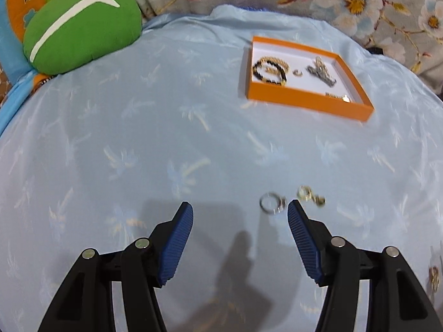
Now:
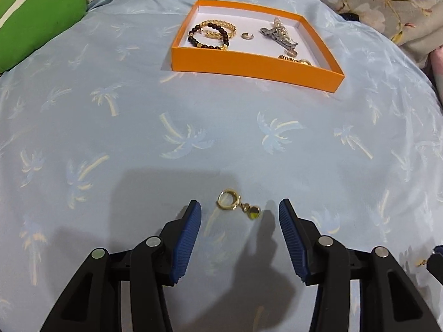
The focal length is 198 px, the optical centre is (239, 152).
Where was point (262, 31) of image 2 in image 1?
[308, 69]
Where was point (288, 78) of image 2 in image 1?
[334, 111]
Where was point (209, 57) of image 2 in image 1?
[276, 91]
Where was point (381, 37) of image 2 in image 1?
[402, 68]
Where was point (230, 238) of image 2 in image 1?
hidden
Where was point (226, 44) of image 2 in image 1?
[284, 80]
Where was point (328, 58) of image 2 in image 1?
[360, 93]
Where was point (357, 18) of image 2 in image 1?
[381, 51]
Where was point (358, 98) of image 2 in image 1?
[384, 126]
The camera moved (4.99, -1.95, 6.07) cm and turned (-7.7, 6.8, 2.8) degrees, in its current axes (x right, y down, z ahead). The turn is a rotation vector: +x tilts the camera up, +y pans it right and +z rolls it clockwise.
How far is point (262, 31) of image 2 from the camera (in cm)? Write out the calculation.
Same point in image 1: (308, 69)
Lens distortion: too large to triangulate
Depth by eye ≈ 28.0 cm
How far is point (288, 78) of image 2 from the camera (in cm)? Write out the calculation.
Same point in image 1: (334, 111)
Lens distortion: too large to triangulate
Depth by eye ≈ 21.3 cm
